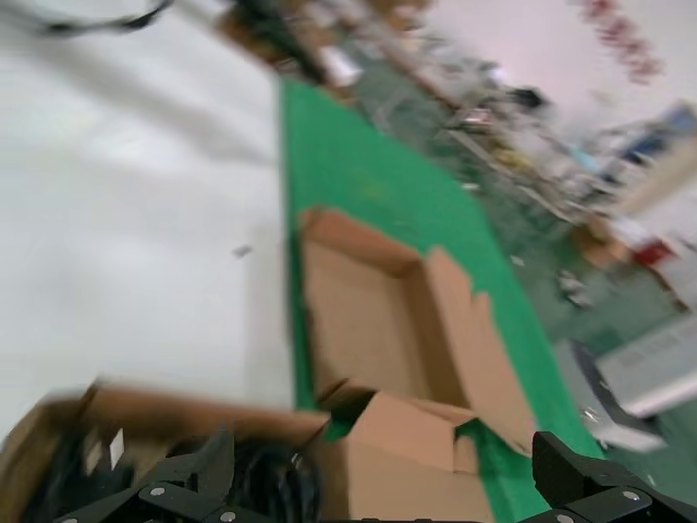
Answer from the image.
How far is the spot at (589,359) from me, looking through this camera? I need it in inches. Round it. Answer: approximately 93 inches
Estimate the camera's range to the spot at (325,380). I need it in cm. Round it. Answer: approximately 39 centimeters
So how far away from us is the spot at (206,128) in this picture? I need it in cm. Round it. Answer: approximately 59 centimeters
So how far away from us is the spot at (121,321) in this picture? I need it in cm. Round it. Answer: approximately 35 centimeters
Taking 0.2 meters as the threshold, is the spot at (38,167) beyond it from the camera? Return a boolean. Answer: true
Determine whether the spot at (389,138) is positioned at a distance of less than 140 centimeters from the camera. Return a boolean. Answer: true
